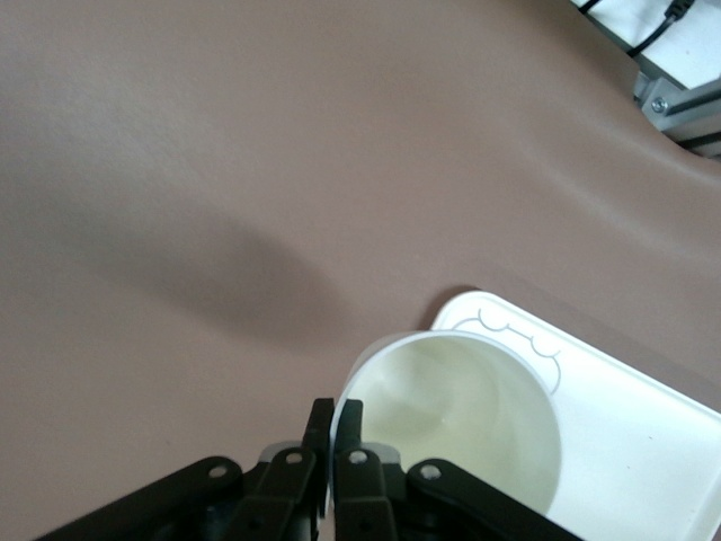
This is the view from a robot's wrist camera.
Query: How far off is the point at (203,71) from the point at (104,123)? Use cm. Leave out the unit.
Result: 7.6
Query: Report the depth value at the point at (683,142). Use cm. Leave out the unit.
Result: 33.2
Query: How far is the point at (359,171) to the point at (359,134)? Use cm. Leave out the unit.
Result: 2.7
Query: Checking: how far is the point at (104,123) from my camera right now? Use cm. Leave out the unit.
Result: 29.6
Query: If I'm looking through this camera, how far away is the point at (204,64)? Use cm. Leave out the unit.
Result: 30.2
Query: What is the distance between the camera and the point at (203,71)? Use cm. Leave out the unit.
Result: 30.2
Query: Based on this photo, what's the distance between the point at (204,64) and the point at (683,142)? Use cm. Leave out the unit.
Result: 36.0
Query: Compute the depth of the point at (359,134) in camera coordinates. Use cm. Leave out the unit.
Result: 31.8
